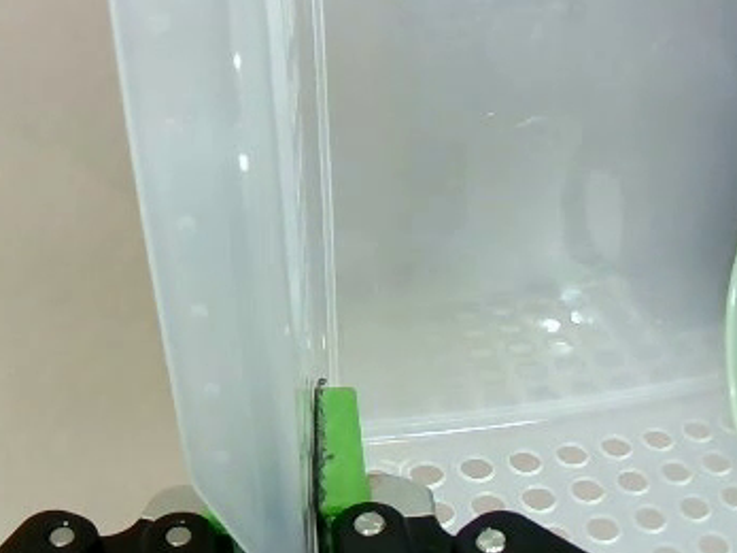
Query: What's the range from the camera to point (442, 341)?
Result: approximately 227 mm
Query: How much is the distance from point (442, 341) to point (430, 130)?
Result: approximately 66 mm
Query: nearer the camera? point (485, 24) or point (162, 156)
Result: point (162, 156)
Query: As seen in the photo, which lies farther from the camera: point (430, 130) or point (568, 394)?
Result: point (568, 394)
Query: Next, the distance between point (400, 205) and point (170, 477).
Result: approximately 111 mm
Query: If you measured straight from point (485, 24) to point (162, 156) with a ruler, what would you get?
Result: approximately 128 mm
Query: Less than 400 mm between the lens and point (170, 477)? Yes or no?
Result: yes
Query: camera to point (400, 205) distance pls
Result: approximately 203 mm
